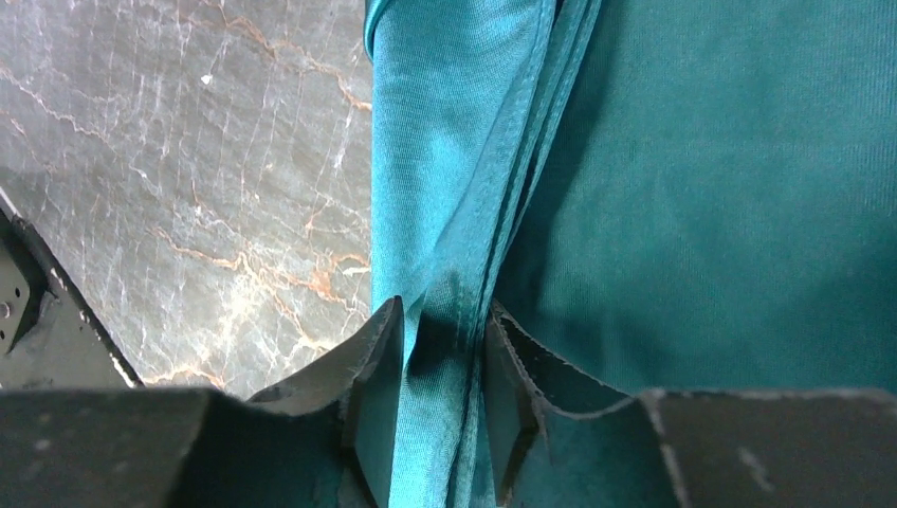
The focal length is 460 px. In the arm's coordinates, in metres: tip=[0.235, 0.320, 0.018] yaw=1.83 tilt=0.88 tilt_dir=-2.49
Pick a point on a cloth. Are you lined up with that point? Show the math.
Cloth: at (634, 158)
Spot straight below the gripper: (441, 307)
Offset right in the picture ≈ 0.057 m
Offset up in the picture ≈ 0.046 m
Picture right, in the arm's axes = (cos(yaw), sin(yaw)) = (cos(1.83), sin(1.83)) = (-0.256, 0.967)
Picture up, in the arm's axes = (-sin(yaw), cos(yaw)) = (-0.967, -0.256)
Move = offset right × picture right + offset up × picture up = 0.057 × (-0.256, 0.967) + 0.046 × (-0.967, -0.256) = (-0.059, 0.043) m
Goal = tip + move = (0.235, 0.320) + (-0.059, 0.043) = (0.176, 0.363) m
Length of the move = √((-0.059)² + 0.043²) = 0.073 m
Lined up (within 0.02 m)? 0.073 ≥ 0.02, so no
